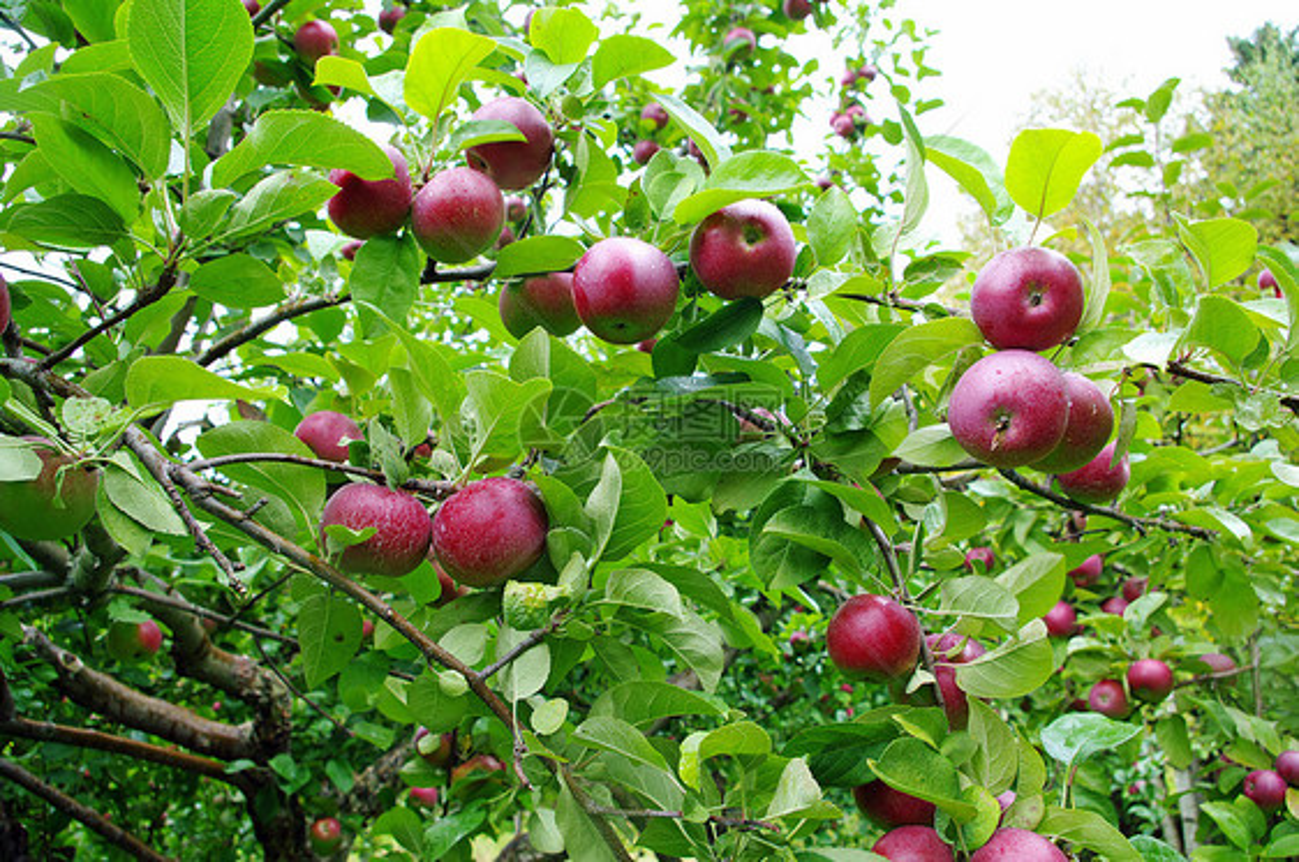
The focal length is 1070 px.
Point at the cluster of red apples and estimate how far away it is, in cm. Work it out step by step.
Location: (1032, 384)
Edges: (1004, 253), (1071, 498)
Size in the image = √((1071 - 1004)² + (498 - 253)²) = 254 px
Actual size ≈ 15.1 cm
Distance = focal length · actual size / size in the image = 1070 · 15.1 / 254 = 63.6 cm
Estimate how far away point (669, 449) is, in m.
0.776
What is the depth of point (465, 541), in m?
0.644
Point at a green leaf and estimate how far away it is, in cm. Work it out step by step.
Location: (303, 149)
Edges: (213, 165), (382, 149)
Size in the image = √((382 - 213)² + (165 - 149)²) = 170 px
Actual size ≈ 10.4 cm
Distance = focal length · actual size / size in the image = 1070 · 10.4 / 170 = 65.5 cm
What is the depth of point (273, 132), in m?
0.653
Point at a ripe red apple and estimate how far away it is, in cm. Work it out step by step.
Location: (1008, 407)
Edges: (958, 442), (1062, 375)
Size in the image = √((1062 - 958)² + (442 - 375)²) = 124 px
Actual size ≈ 7.1 cm
Distance = focal length · actual size / size in the image = 1070 · 7.1 / 124 = 61.3 cm
